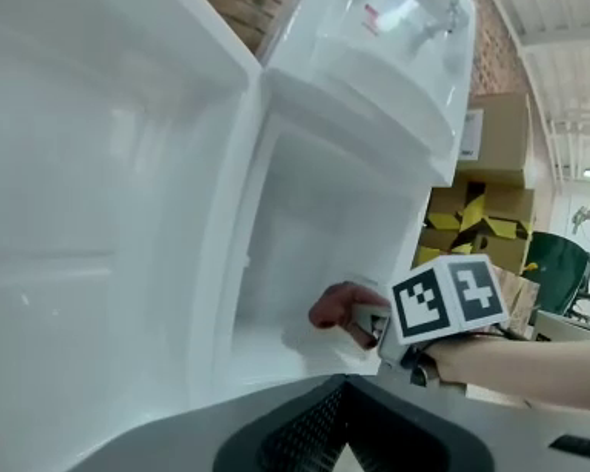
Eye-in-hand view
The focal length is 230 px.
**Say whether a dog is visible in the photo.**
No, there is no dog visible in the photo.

**Camera-wise, the spot @ (x=340, y=308) or the green bin @ (x=563, y=269), which is closer?**
the spot @ (x=340, y=308)

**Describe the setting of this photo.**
It looks like an indoor workshop or warehouse space, with glossy white basin-like fixtures up close and cardboard boxes in the background.

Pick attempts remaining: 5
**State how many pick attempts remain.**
There are 5 pick attempts remaining.

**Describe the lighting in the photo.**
The scene is brightly lit, with soft reflections on the glossy white surfaces.

**How much farther from the camera is pixel (x=304, y=236) than pixel (x=168, y=82)? (Unit: millimetres)**
about 293 millimetres

